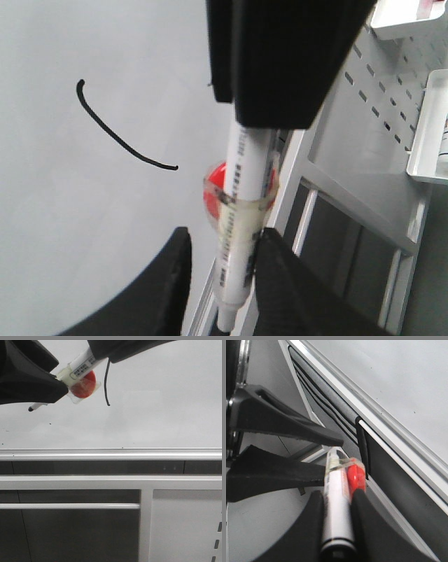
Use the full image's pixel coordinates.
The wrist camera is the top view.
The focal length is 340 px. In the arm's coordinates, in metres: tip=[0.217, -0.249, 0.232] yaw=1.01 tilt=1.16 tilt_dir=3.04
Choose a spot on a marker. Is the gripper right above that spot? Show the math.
Marker: at (241, 182)
Going straight down, the gripper lands at: (224, 252)
Error right in the picture ~ 0.020 m
Error up in the picture ~ 0.013 m
Picture right, in the arm's axes = (cos(yaw), sin(yaw)) = (cos(1.01), sin(1.01)) = (0.532, 0.847)
Picture up, in the arm's axes = (-sin(yaw), cos(yaw)) = (-0.847, 0.532)
Move = error right * picture right + error up * picture up = 0.020 * (0.532, 0.847) + 0.013 * (-0.847, 0.532) = (0.000, 0.024) m
Goal = tip + move = (0.217, -0.249) + (0.000, 0.024) = (0.217, -0.225) m
Length of the move = sqrt(0.000**2 + 0.024**2) = 0.024 m
Lined up (within 0.02 m)? 0.024 >= 0.02, so no
